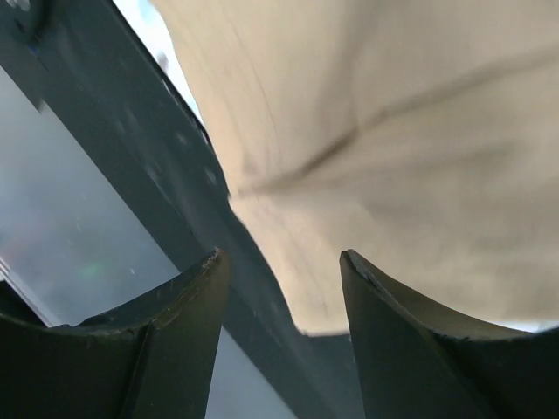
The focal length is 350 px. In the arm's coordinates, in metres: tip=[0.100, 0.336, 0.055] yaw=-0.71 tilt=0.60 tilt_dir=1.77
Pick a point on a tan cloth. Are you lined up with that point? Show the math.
Tan cloth: at (385, 128)
Where the gripper would land if it went straight down: (326, 208)
Gap right in the picture ≈ 0.026 m
Gap up in the picture ≈ 0.047 m
Picture right, in the arm's axes = (cos(yaw), sin(yaw)) = (cos(-0.71), sin(-0.71)) = (0.758, -0.652)
Picture up, in the arm's axes = (-sin(yaw), cos(yaw)) = (0.652, 0.758)
Move = gap right × picture right + gap up × picture up = 0.026 × (0.758, -0.652) + 0.047 × (0.652, 0.758) = (0.050, 0.019) m
New position = tip + move = (0.100, 0.336) + (0.050, 0.019) = (0.150, 0.355) m
Distance to move = √(0.050² + 0.019²) = 0.053 m
Lined up (within 0.02 m)? 0.053 ≥ 0.02, so no
